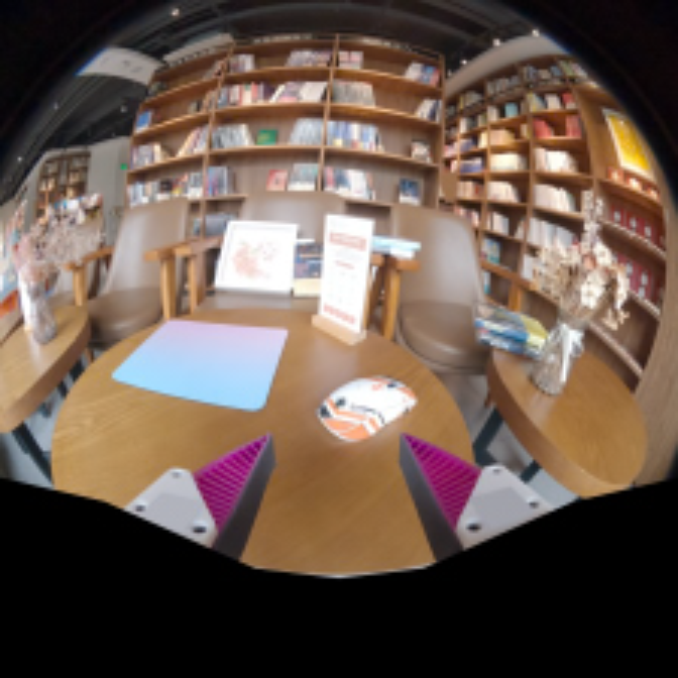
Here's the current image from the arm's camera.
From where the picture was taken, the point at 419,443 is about 136mm away.
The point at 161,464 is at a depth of 203mm.
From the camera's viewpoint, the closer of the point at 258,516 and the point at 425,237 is the point at 258,516.
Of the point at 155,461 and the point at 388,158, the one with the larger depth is the point at 388,158.
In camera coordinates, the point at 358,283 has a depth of 429mm.
